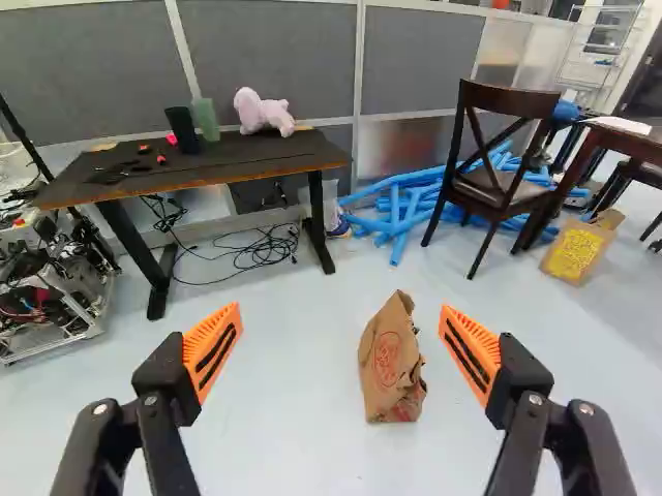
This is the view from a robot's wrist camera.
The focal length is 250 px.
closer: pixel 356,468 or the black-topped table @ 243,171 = pixel 356,468
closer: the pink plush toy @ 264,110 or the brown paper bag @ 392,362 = brown paper bag
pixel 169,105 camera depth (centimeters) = 121.6
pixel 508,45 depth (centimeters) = 159.0
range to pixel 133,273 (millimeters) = 1411
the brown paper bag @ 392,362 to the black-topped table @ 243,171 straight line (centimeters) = 88.6
